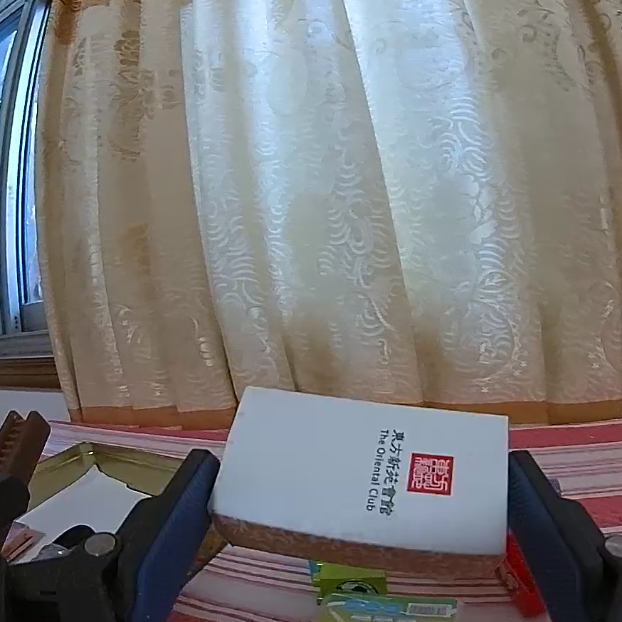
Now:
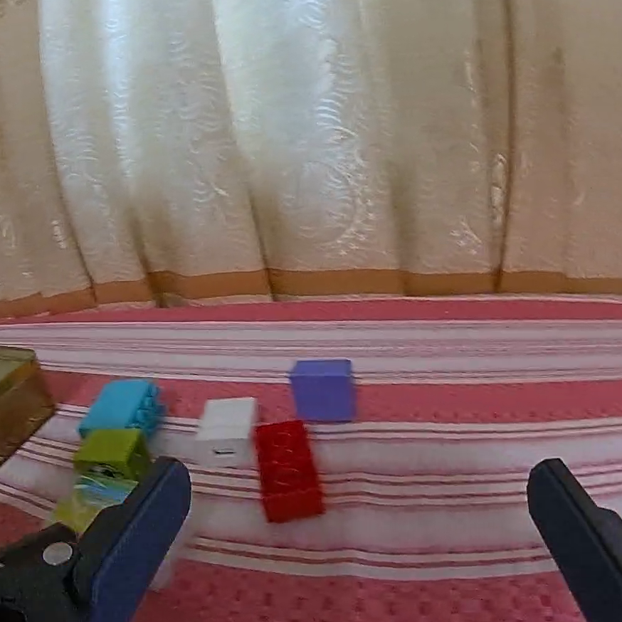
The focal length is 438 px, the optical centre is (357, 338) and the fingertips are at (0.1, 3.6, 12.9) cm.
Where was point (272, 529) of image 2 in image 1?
out of view
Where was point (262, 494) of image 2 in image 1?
[511, 596]
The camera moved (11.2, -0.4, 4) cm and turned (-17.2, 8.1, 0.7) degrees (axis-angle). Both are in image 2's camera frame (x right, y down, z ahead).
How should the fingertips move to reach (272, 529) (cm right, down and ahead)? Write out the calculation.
Same point in image 1: out of view, so can't triangulate
Depth by eye ≈ 21.0 cm
Right of the camera ≈ -4.4 cm
Down from the camera ≈ 9.9 cm
From the fingertips = (right, down, depth) - fingertips = (-4.4, 9.9, 21.0) - (0.1, 3.6, 12.9) = (-4.5, 6.3, 8.1) cm
Is that point where the fingertips would close? no
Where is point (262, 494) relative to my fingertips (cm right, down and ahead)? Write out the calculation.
Same point in image 1: (511, 596)
Lens distortion: too large to triangulate
Depth by eye ≈ 20.7 cm
Right of the camera ≈ -4.8 cm
Down from the camera ≈ 7.8 cm
From the fingertips = (right, down, depth) - fingertips = (-4.8, 7.8, 20.7) - (0.1, 3.6, 12.9) = (-4.9, 4.2, 7.8) cm
Is that point where the fingertips would close? no
